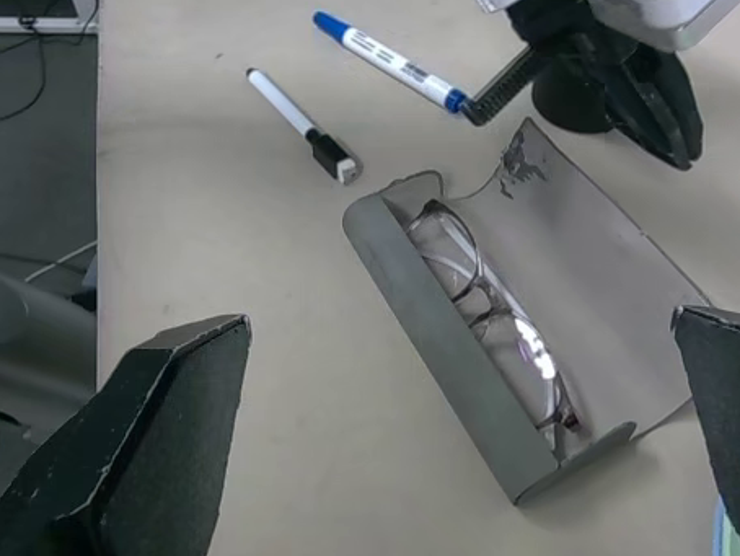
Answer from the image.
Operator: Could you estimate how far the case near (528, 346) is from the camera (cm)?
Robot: 27.7cm
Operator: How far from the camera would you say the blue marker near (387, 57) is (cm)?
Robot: 38.1cm
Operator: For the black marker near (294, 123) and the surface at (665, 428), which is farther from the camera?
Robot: the black marker near (294, 123)
